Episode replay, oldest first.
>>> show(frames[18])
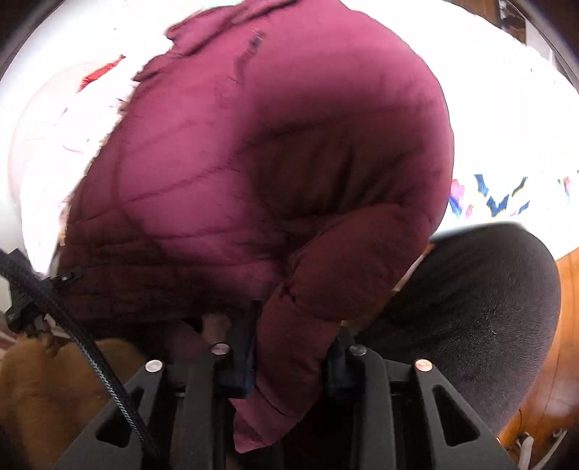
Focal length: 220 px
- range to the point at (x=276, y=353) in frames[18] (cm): 8.3
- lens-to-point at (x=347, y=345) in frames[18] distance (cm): 8.3
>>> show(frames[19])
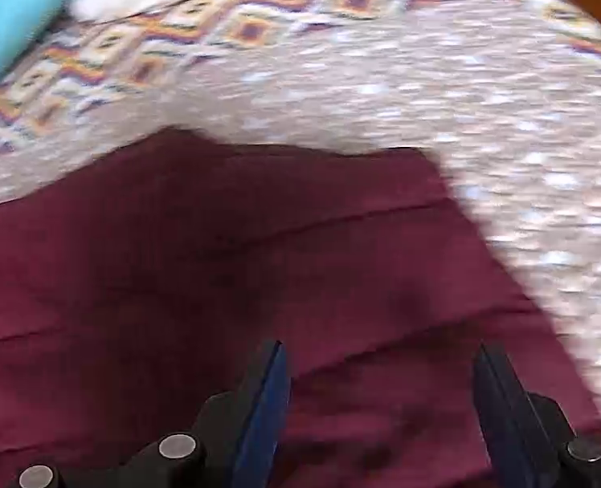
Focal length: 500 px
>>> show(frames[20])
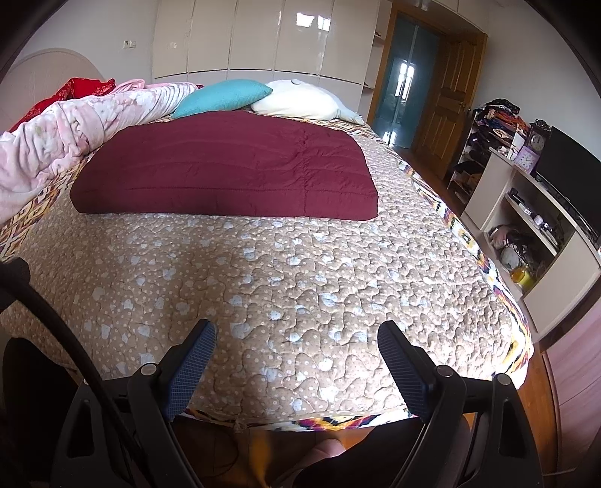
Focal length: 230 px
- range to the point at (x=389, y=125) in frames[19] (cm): 34.2
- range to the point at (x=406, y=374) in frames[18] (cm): 6.5
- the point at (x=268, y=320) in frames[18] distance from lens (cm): 8.9
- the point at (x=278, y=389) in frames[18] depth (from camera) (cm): 8.2
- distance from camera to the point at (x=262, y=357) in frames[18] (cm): 8.4
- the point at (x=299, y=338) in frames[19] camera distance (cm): 16.1
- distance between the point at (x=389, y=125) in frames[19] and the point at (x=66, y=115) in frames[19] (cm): 34.9
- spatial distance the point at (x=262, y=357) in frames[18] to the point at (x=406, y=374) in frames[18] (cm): 5.8
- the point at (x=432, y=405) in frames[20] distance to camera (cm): 5.6
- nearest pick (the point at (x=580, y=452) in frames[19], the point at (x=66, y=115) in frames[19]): point at (x=580, y=452) in frames[19]
